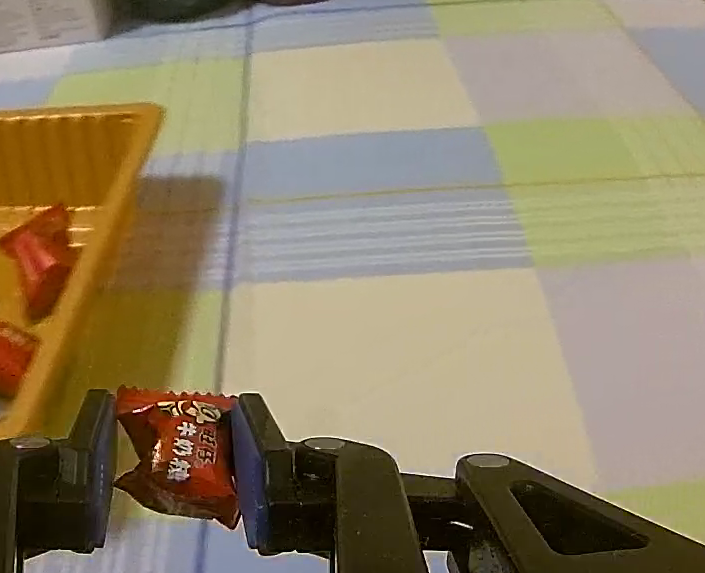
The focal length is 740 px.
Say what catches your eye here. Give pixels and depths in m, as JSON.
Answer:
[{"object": "darker red candy", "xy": [179, 445], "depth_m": 0.121}, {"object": "checked tablecloth", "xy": [526, 240], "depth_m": 0.433}]

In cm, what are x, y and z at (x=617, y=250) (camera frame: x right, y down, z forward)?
(15.7, -1.8, 42.1)

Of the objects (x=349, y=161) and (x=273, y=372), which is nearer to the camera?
(x=273, y=372)

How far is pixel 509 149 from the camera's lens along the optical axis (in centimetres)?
50.1

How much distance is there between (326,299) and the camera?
40.9cm

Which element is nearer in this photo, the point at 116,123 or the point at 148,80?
the point at 116,123

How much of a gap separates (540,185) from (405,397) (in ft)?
0.617

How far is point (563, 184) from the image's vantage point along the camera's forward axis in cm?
46.8

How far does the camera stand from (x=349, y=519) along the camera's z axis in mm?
81

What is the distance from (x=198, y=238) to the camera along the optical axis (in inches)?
17.96

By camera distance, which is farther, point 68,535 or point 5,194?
point 5,194

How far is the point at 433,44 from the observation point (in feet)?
2.026

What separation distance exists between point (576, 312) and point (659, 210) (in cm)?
11.2

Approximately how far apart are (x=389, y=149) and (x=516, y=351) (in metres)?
0.193

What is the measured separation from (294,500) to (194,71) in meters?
0.581

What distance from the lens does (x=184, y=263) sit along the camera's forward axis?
1.440ft

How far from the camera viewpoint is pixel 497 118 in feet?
1.736

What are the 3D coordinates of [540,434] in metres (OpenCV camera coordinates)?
(0.089, 0.068, 0.335)
